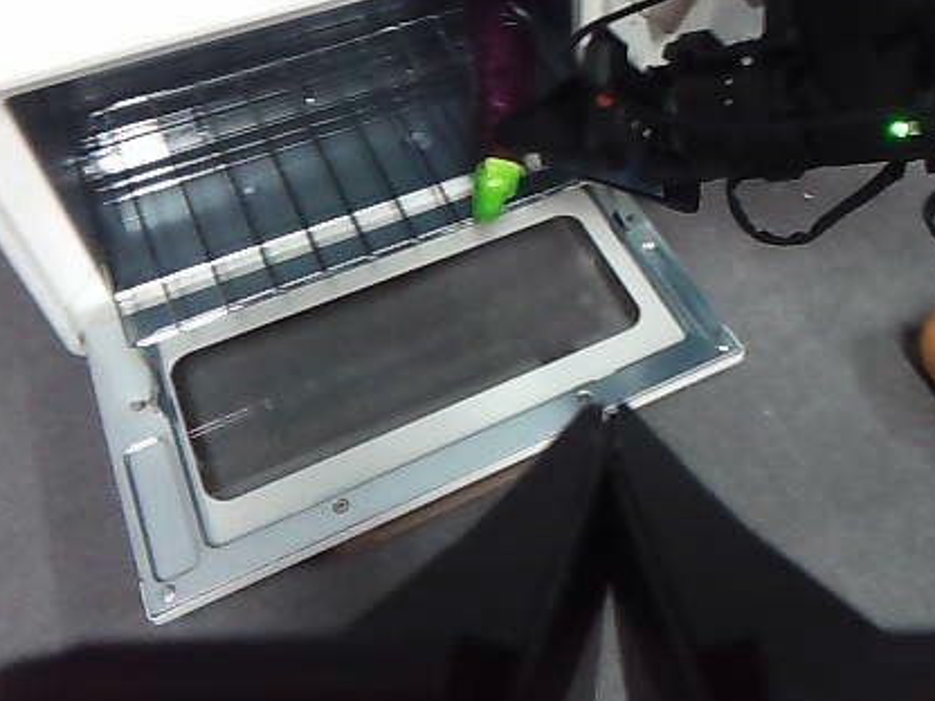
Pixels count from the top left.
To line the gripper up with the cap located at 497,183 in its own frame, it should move 58 mm to the left and 92 mm down.
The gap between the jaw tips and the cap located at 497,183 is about 420 mm.
